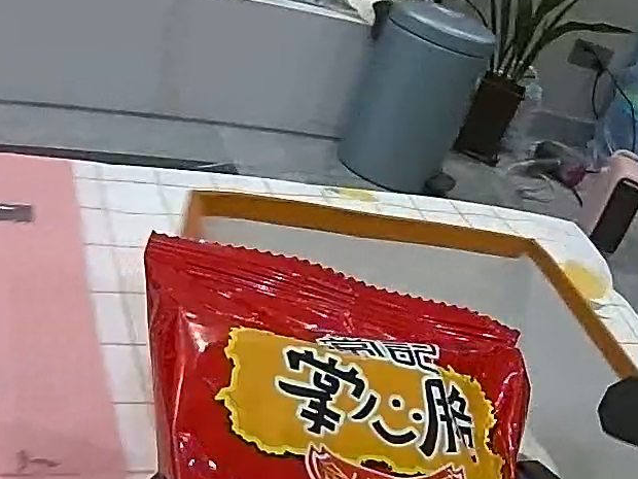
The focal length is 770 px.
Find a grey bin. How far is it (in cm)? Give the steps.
Location: (431, 55)
Opposite edges: (361, 76), (463, 117)
Size in pixels = sqrt((463 - 361)^2 + (117 - 76)^2) = 110 px
Real size ≈ 24.1 cm
Depth = focal length * real size / size in pixels = 770 * 24.1 / 110 = 168.7 cm
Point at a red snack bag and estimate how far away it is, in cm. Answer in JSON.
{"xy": [334, 422], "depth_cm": 13.3}
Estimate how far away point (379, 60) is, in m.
1.609
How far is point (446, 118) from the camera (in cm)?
164.5
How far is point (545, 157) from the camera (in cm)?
217.2
